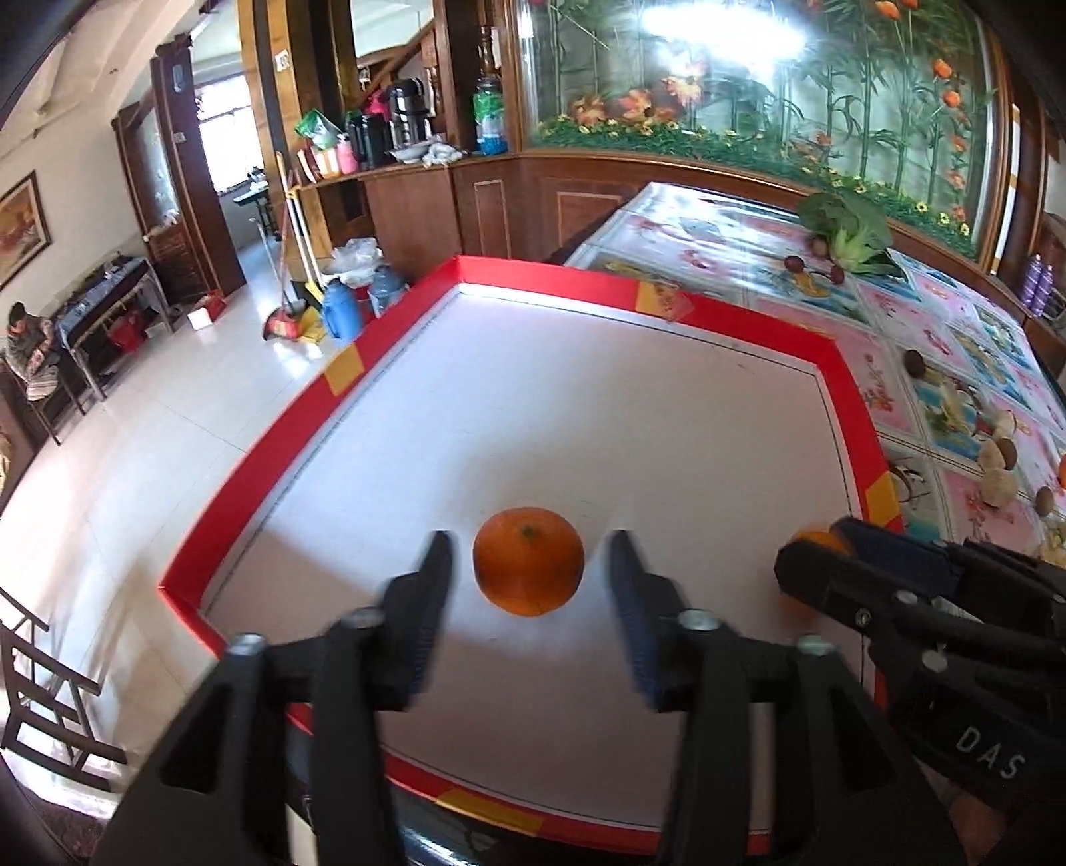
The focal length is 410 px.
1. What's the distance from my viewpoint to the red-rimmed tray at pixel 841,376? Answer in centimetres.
18.8
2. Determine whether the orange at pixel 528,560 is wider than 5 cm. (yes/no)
No
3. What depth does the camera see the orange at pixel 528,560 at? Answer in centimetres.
10.9
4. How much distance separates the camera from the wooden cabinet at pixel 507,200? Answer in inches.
50.8
